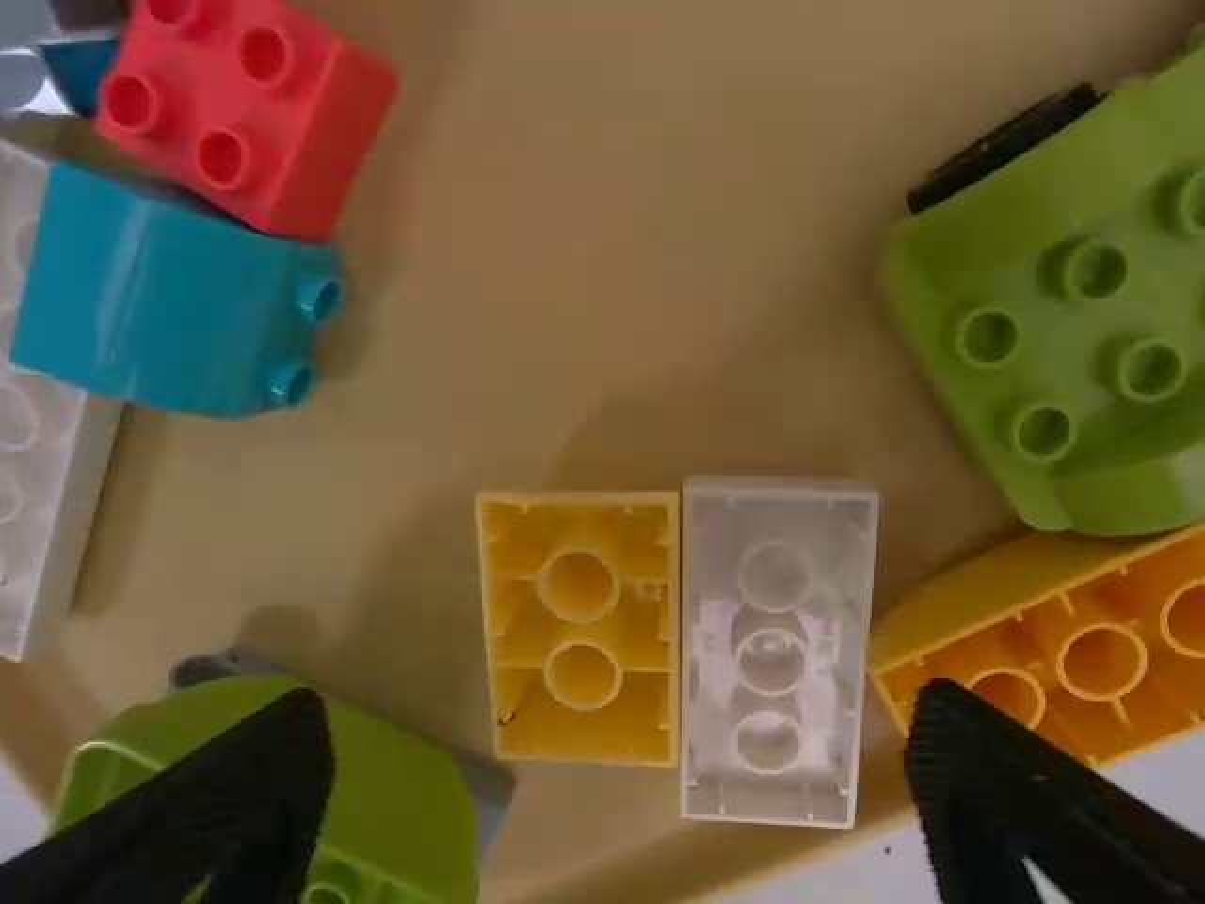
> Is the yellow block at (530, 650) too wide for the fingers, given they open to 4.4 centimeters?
No.
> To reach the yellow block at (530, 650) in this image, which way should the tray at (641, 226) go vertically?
Down.
